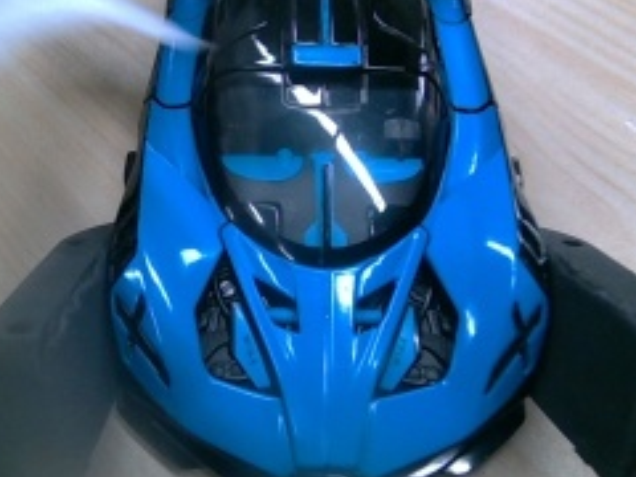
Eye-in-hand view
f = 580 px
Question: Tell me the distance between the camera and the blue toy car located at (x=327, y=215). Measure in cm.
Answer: 8.0

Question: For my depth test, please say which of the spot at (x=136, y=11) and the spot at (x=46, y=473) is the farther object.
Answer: spot at (x=136, y=11)

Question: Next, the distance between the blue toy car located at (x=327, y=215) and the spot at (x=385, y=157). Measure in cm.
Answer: 1.3

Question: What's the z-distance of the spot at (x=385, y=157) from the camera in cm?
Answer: 8.4

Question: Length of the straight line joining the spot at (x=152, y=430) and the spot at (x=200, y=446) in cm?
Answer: 0.7

